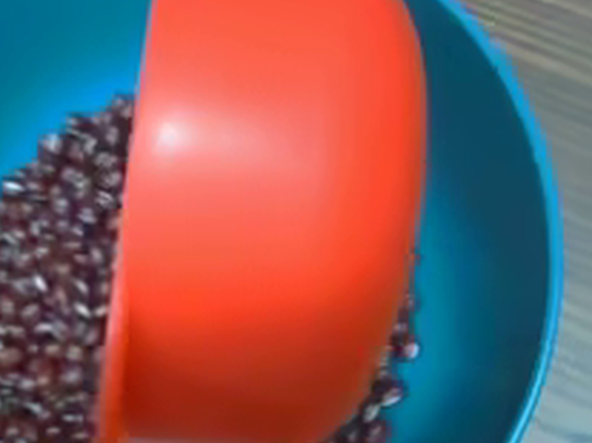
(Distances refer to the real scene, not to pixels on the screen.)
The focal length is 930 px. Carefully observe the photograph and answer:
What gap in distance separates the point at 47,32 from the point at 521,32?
0.508ft

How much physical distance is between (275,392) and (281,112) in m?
0.031

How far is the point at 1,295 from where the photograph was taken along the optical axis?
0.235 m

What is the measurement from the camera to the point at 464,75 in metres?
0.203

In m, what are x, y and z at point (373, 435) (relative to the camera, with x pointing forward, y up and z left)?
(0.230, -0.053, -0.018)

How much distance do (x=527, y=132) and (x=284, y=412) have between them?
10.2 centimetres

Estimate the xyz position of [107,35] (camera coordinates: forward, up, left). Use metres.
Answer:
(0.246, 0.049, 0.050)

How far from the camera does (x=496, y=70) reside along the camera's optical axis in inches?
7.63

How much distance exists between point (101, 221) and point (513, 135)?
0.104m

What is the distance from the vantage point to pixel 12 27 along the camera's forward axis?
0.231 meters

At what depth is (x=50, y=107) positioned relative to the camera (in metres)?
0.252

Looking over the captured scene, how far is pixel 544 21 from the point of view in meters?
0.317

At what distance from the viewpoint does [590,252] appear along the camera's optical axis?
29.1 cm

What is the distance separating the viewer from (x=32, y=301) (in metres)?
0.233

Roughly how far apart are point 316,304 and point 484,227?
0.118 m

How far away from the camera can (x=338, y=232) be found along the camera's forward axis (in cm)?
10.1

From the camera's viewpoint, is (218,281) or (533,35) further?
(533,35)

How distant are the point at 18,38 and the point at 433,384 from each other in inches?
5.29

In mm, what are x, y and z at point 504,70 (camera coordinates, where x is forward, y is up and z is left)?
(194, 29, -39)
